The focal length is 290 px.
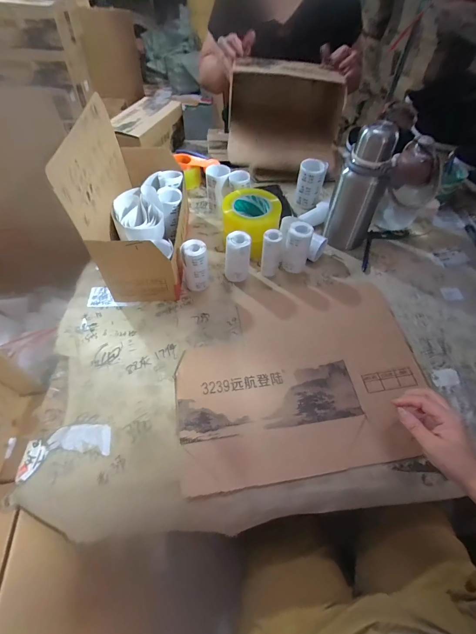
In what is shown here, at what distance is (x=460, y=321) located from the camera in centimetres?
62.0

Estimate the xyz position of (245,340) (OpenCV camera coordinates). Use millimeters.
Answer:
(14, 43, 540)

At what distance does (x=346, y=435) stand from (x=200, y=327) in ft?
1.01

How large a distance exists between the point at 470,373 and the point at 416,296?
0.18 m

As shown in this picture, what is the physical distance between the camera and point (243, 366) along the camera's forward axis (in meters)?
0.51

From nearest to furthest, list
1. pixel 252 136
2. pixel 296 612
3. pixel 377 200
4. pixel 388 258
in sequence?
pixel 296 612 < pixel 377 200 < pixel 388 258 < pixel 252 136

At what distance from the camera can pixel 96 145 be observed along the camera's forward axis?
0.51 metres

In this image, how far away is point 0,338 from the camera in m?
0.90

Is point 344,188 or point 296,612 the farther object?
point 344,188

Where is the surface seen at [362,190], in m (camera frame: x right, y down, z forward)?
(0.247, -0.252, 0.583)

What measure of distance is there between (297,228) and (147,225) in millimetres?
293

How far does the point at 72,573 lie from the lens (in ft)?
1.39

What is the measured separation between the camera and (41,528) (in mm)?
420

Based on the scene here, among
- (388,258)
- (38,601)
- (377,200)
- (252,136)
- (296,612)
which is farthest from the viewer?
(252,136)

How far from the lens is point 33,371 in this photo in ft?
2.72

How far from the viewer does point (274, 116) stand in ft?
3.63

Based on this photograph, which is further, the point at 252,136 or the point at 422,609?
the point at 252,136

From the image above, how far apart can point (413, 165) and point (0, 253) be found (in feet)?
4.17

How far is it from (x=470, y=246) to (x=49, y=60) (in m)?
1.59

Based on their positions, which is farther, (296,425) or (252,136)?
(252,136)

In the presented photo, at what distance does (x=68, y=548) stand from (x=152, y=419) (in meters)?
0.22

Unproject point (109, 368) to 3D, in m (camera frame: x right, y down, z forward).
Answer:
(-0.219, 0.087, 0.501)

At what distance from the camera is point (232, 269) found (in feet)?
1.94
